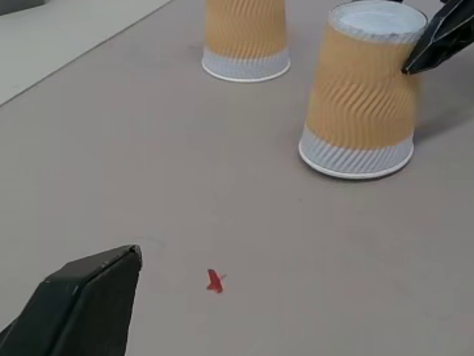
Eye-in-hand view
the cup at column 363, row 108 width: 5.8 cm.
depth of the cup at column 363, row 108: 28.8 cm.
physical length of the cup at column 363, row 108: 10.1 cm.
